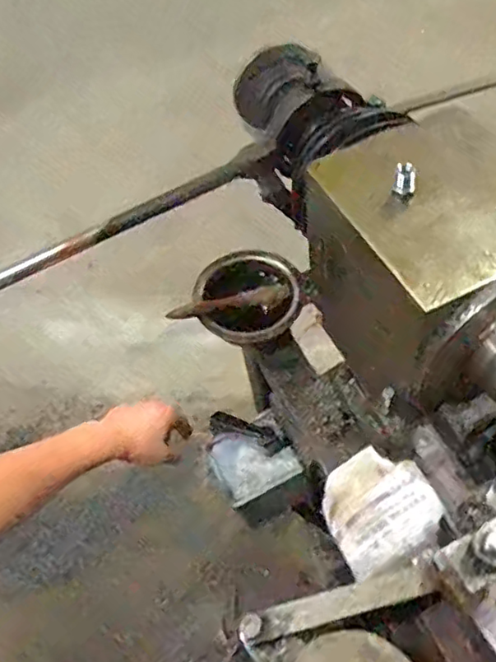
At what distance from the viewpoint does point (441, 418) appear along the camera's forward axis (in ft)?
1.756

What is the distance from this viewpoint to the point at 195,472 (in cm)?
71.2

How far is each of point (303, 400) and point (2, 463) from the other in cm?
34.5

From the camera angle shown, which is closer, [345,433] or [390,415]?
[390,415]

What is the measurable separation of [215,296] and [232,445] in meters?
0.179

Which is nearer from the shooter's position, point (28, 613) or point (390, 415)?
point (390, 415)

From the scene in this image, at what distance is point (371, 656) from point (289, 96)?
48.9cm

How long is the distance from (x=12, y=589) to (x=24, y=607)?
0.022 meters

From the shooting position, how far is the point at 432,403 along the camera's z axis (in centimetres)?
54.4

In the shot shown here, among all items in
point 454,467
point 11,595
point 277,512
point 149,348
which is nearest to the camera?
point 454,467

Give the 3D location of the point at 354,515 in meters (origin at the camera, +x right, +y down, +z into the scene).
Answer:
(0.110, 0.187, 0.621)

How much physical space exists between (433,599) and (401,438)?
14.2 centimetres

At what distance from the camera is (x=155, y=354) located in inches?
59.26

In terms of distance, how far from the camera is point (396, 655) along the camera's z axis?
396 mm

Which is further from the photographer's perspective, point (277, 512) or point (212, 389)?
point (212, 389)

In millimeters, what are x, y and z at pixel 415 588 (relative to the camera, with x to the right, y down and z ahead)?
(113, 172, 412)

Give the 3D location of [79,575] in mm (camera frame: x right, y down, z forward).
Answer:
(-178, 258, 665)

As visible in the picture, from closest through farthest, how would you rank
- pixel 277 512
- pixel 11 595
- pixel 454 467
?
1. pixel 454 467
2. pixel 11 595
3. pixel 277 512

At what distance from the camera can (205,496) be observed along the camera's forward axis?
2.324ft

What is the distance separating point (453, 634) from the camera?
16.04 inches

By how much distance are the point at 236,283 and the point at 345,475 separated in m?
0.261

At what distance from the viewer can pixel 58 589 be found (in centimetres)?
65.5

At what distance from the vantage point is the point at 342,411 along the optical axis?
0.691 m
